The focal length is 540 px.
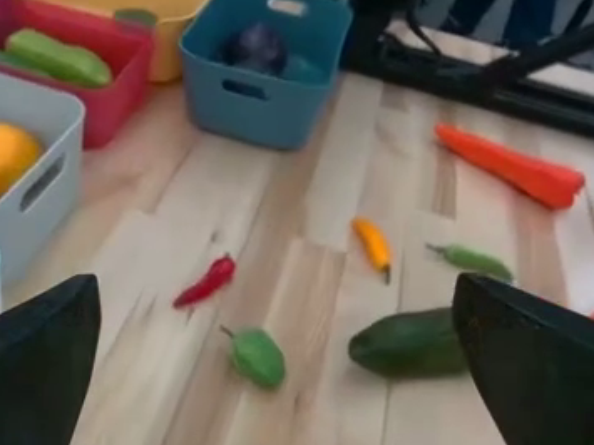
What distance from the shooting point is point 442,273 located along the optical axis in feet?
1.47

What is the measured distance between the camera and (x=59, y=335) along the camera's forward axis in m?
0.08

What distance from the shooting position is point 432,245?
0.47 meters

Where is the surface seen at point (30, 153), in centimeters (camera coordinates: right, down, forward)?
(-19.6, -5.1, 37.7)

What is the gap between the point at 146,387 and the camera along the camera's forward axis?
32.0cm

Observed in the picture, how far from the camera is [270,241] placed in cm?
42.8

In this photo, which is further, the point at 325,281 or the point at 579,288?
the point at 579,288

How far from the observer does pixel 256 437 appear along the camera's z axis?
31.6cm

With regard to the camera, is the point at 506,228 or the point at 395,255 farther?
the point at 506,228

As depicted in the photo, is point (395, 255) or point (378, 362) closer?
point (378, 362)

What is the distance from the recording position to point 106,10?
1.991 ft

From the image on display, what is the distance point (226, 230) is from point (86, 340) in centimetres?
33.3

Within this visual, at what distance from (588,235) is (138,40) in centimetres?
45.3

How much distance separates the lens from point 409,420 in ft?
1.14

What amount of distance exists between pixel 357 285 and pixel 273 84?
179 mm

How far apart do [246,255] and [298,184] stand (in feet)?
0.33

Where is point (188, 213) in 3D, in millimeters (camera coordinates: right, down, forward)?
(-89, -8, 431)

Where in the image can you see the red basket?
(126, 49)
